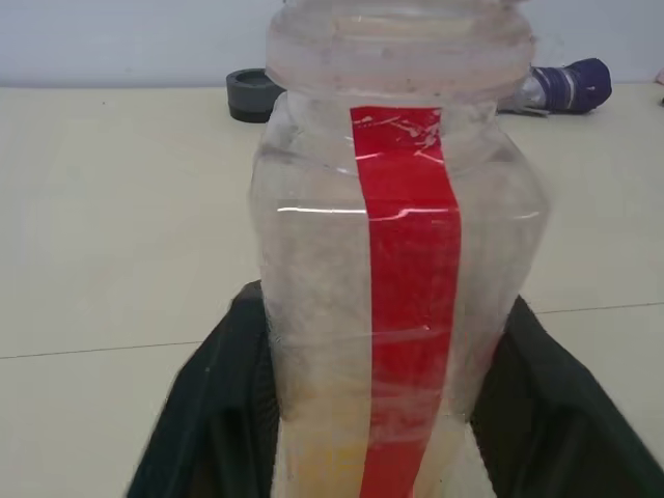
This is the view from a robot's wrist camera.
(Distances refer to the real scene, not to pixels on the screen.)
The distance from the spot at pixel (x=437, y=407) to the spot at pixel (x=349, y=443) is 17 mm.
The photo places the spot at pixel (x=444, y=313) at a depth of 61 mm.
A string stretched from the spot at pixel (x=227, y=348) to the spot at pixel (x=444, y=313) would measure 34 mm.
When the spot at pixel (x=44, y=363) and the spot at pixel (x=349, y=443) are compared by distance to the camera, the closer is the spot at pixel (x=349, y=443).
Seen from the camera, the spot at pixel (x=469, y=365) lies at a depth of 67 mm.
